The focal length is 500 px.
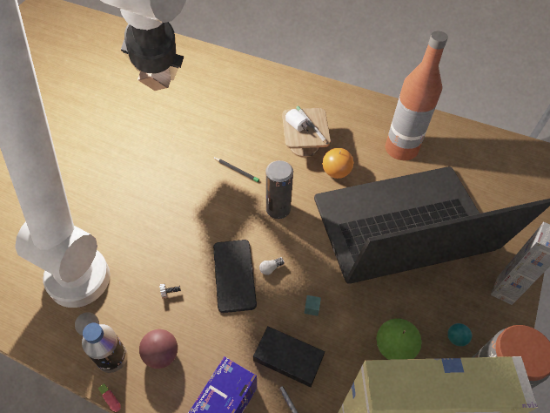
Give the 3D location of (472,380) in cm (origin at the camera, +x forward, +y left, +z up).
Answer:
(57.9, -22.5, -19.8)

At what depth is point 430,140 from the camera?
1189 mm

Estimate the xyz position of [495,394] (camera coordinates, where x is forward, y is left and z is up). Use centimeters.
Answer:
(57.1, -24.7, -21.1)

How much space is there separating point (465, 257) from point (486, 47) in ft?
6.39

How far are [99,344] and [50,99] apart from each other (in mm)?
744

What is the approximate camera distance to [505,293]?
937 millimetres

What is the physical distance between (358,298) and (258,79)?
0.65m

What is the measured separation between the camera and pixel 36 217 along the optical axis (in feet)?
2.49

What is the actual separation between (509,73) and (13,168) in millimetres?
2402

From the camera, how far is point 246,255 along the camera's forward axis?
99.4cm

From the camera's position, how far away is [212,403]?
0.77 m

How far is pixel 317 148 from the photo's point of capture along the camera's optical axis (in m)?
1.16

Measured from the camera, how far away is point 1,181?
1.10 metres

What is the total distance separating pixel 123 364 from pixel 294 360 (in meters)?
0.30

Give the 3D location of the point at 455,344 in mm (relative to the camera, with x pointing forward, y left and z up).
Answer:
(888, -316, -242)

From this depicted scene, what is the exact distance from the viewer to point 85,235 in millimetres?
838

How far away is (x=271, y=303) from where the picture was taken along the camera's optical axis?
94.4 cm
